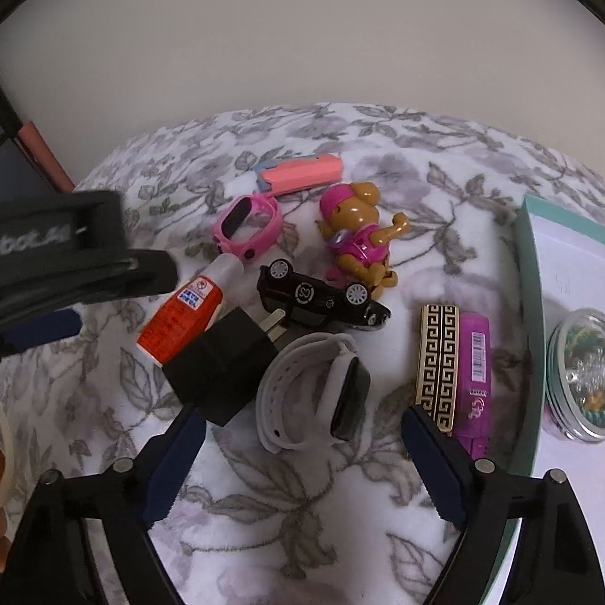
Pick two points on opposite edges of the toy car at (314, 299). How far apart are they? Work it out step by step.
Real span ≈ 7.0 cm
Opposite edges: (258, 282), (385, 322)
Apparent span = √((385 - 258)² + (322 - 282)²) = 133 px
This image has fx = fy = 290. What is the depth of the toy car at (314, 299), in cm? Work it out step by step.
Depth = focal length × real span / apparent span = 290 × 7.0 / 133 = 15.3 cm
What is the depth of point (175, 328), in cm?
13.5
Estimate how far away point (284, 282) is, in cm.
14.8
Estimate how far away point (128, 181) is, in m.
0.356
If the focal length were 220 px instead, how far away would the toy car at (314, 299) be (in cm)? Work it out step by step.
Depth = focal length × real span / apparent span = 220 × 7.0 / 133 = 11.6 cm
